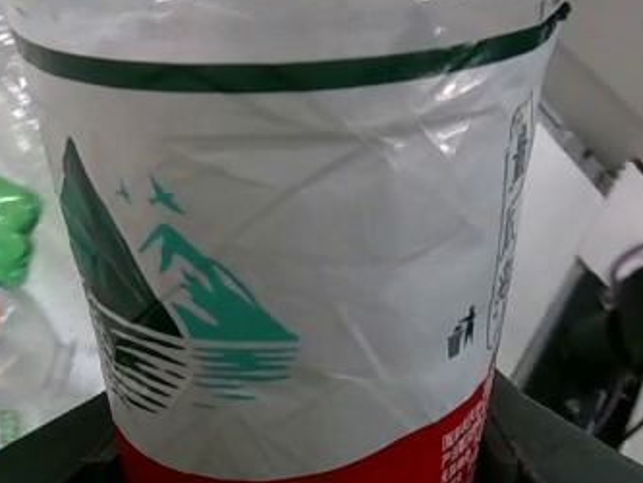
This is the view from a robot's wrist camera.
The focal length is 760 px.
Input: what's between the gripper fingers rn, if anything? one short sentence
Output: A white, film-wrapped container with a green mountain design and a red band is between the dark fingers.
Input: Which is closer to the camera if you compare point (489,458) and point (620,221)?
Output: point (489,458)
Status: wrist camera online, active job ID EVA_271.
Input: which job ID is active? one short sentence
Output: The active job ID is EVA_271.
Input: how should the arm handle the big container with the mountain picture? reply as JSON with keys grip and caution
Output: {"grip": "gentle, even pressure on both sides", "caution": "the loose plastic film may slip or tear"}
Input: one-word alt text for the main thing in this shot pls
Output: Container
